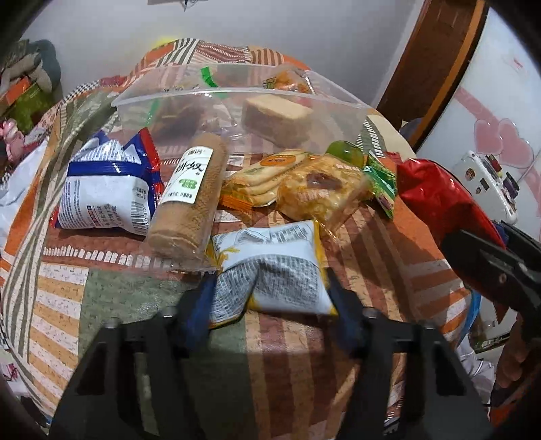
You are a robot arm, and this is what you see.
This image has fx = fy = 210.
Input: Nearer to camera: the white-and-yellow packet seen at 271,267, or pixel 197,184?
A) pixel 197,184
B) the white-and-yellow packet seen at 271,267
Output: B)
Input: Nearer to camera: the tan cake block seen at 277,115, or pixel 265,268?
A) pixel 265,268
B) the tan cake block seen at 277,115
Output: A)
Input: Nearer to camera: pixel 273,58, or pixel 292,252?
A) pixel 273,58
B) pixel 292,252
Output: B)
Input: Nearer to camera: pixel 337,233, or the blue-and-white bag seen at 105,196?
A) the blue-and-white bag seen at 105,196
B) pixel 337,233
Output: A)
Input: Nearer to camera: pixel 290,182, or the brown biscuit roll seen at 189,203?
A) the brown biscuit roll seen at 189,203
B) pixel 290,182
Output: A)
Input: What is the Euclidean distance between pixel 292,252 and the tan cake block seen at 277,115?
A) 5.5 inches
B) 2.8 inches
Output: A)
